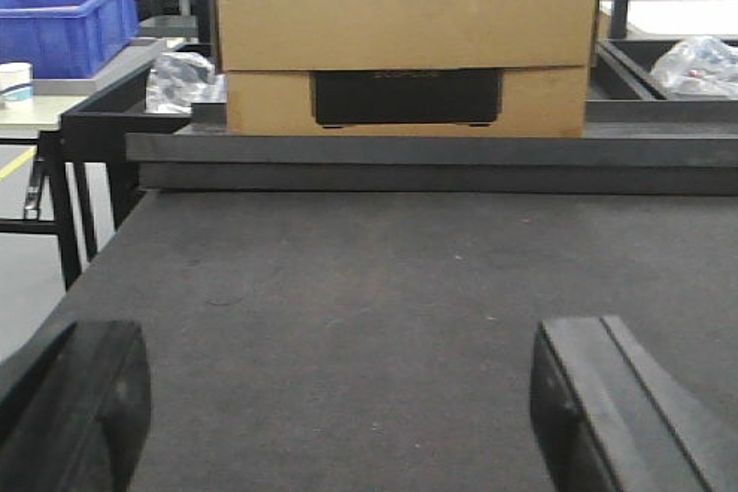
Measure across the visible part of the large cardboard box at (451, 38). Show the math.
True size: about 45.4 cm
Opposite edges: (218, 38), (592, 38)
Size in the image = 592 - 218 = 374 px
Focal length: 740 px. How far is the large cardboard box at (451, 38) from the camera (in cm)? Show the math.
Distance = focal length * true size / size in the image = 740 * 45.4 / 374 = 89.8 cm
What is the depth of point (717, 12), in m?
2.311
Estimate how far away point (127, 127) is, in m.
1.357
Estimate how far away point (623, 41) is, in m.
1.890
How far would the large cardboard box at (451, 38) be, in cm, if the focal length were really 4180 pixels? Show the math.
Distance = focal length * true size / size in the image = 4180 * 45.4 / 374 = 507.4 cm
